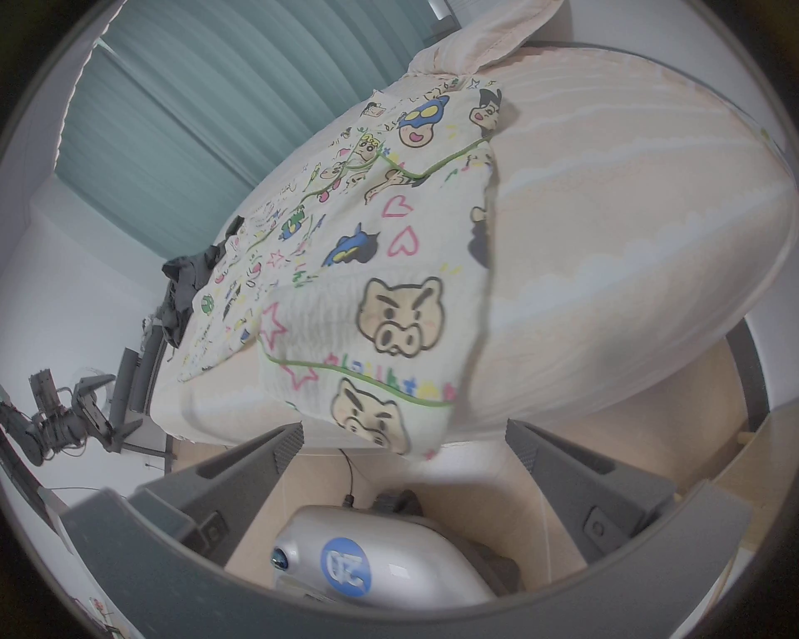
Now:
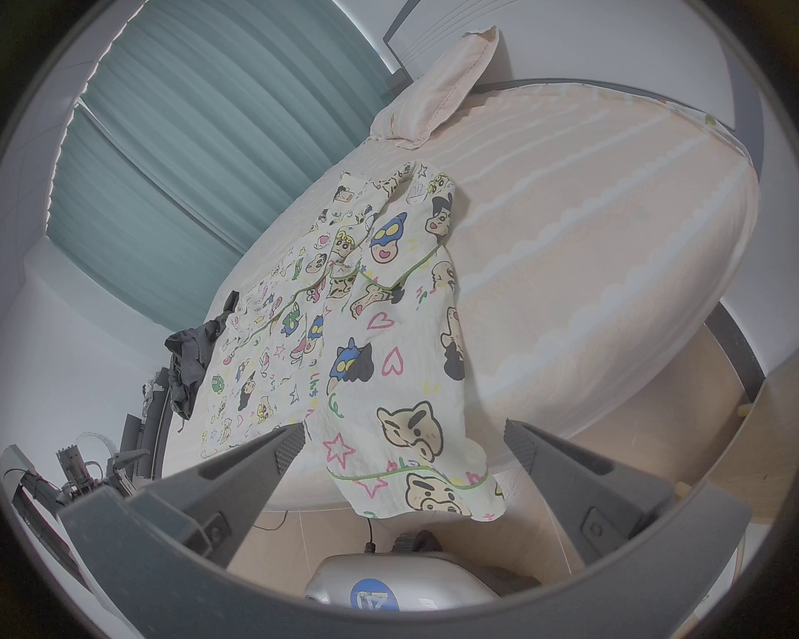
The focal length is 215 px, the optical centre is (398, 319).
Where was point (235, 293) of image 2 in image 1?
[240, 219]
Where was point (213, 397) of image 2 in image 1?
[202, 320]
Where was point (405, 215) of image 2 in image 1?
[446, 98]
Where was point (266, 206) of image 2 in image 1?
[285, 141]
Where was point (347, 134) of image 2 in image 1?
[382, 74]
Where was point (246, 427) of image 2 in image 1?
[221, 344]
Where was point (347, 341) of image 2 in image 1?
[354, 229]
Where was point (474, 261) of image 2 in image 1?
[532, 157]
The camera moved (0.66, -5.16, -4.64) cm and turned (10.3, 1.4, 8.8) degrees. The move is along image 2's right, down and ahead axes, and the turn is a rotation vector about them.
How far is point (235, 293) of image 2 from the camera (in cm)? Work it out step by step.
Match in image 1: (240, 219)
Lens distortion: too large to triangulate
Depth by eye ≈ 65.9 cm
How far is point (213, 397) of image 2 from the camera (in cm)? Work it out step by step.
Match in image 1: (202, 320)
Lens distortion: too large to triangulate
Depth by eye ≈ 37.2 cm
